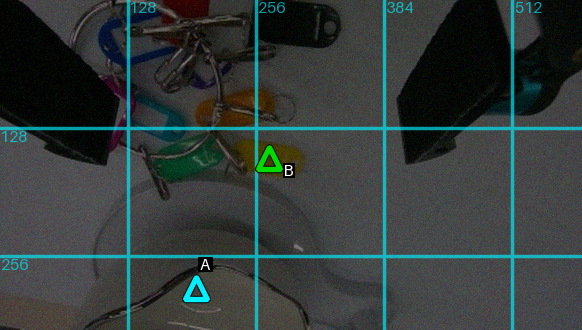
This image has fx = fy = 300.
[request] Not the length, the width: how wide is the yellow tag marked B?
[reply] 0.8 inches
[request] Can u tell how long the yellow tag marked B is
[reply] 1.7 inches
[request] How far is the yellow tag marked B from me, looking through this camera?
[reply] 7.7 inches
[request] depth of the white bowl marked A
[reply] 8.6 inches
